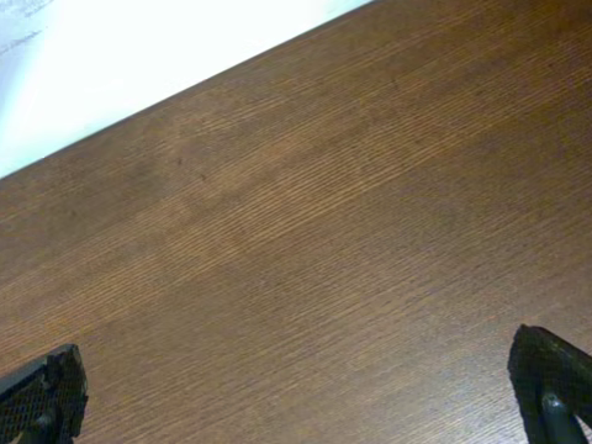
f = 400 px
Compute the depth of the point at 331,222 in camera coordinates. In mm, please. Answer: approx. 314 mm
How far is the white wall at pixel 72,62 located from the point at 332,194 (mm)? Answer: approx. 203 mm
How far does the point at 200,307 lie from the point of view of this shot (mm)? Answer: approx. 303 mm
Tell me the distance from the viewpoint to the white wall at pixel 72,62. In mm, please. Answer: approx. 251 mm
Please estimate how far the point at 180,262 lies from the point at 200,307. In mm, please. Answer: approx. 39 mm
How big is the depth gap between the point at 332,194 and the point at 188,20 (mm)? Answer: approx. 48 mm
